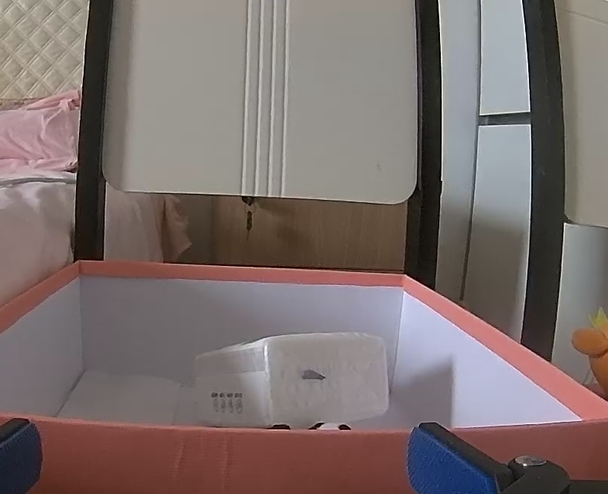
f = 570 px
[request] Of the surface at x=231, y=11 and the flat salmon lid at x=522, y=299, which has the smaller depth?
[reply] I'd need a view that shows the flat salmon lid, and this one doesn't.
